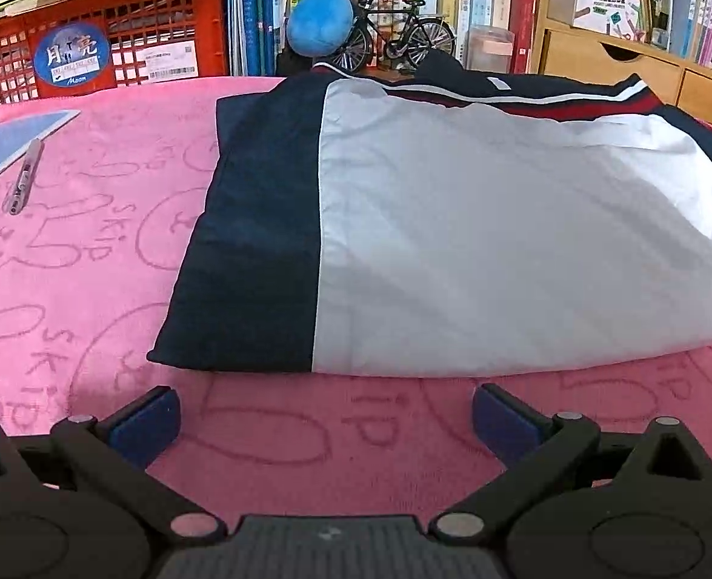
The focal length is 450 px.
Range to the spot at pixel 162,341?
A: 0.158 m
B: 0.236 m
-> A: 0.158 m
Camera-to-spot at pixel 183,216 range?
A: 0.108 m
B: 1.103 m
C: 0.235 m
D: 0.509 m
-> C: 0.235 m
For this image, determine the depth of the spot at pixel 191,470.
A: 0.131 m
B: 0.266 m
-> A: 0.131 m
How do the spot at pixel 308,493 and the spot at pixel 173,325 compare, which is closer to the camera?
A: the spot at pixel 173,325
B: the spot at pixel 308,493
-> B: the spot at pixel 308,493
